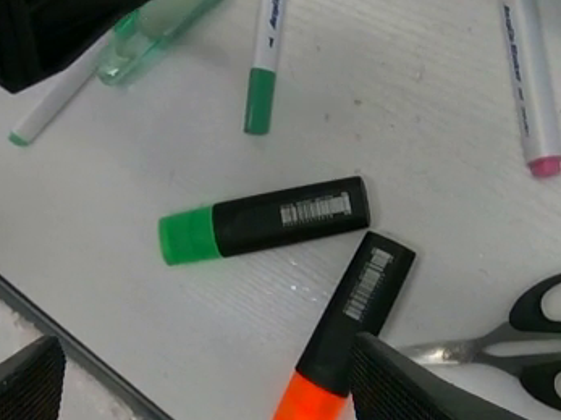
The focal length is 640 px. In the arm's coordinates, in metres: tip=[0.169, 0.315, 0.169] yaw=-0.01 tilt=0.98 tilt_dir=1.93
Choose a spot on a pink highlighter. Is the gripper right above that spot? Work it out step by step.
Pink highlighter: at (519, 13)
Spot straight below the gripper: (368, 304)
Offset right in the picture ≈ 0.061 m
Offset up in the picture ≈ 0.120 m
Picture right, in the arm's axes = (cos(yaw), sin(yaw)) = (cos(-0.01), sin(-0.01)) = (1.000, -0.010)
Picture up, in the arm's axes = (-sin(yaw), cos(yaw)) = (0.010, 1.000)
Move = offset right · picture right + offset up · picture up = 0.061 · (1.000, -0.010) + 0.120 · (0.010, 1.000) = (0.062, 0.119) m
Target = tip + move = (0.169, 0.315) + (0.062, 0.119) = (0.231, 0.434) m
Distance to move = √(0.062² + 0.119²) = 0.134 m
Lined up (within 0.02 m)? 0.134 ≥ 0.02, so no
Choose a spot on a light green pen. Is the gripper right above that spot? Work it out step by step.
Light green pen: at (151, 29)
Spot straight below the gripper: (368, 304)
Offset right in the picture ≈ -0.112 m
Offset up in the picture ≈ 0.140 m
Picture right, in the arm's axes = (cos(yaw), sin(yaw)) = (cos(-0.01), sin(-0.01)) = (1.000, -0.010)
Picture up, in the arm's axes = (-sin(yaw), cos(yaw)) = (0.010, 1.000)
Move = offset right · picture right + offset up · picture up = -0.112 · (1.000, -0.010) + 0.140 · (0.010, 1.000) = (-0.111, 0.141) m
Target = tip + move = (0.169, 0.315) + (-0.111, 0.141) = (0.058, 0.456) m
Distance to move = √((-0.111)² + 0.141²) = 0.179 m
Lined up (within 0.02 m)? 0.179 ≥ 0.02, so no
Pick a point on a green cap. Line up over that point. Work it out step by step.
Green cap: at (186, 235)
Spot straight below the gripper: (368, 304)
Offset right in the picture ≈ -0.088 m
Offset up in the picture ≈ 0.032 m
Picture right, in the arm's axes = (cos(yaw), sin(yaw)) = (cos(-0.01), sin(-0.01)) = (1.000, -0.010)
Picture up, in the arm's axes = (-sin(yaw), cos(yaw)) = (0.010, 1.000)
Move = offset right · picture right + offset up · picture up = -0.088 · (1.000, -0.010) + 0.032 · (0.010, 1.000) = (-0.088, 0.033) m
Target = tip + move = (0.169, 0.315) + (-0.088, 0.033) = (0.081, 0.348) m
Distance to move = √((-0.088)² + 0.033²) = 0.094 m
Lined up already (within 0.02 m)? 0.094 ≥ 0.02, so no
